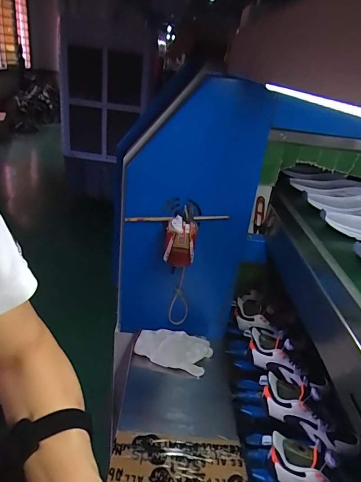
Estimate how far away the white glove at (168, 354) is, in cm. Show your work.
Endpoints: (140, 333), (211, 356)
Physical span ≈ 18.1 cm
Span in the image = √((211 - 140)² + (356 - 333)²) = 75 px
Focal length ≈ 350 px
Distance from the camera = focal length · physical span / span in the image = 350 · 18.1 / 75 = 84.5 cm
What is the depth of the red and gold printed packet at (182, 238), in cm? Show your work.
Endpoints: (181, 216), (174, 267)
Physical span ≈ 10.7 cm
Span in the image = √((181 - 174)² + (267 - 216)²) = 51 px
Distance from the camera = focal length · physical span / span in the image = 350 · 10.7 / 51 = 73.4 cm
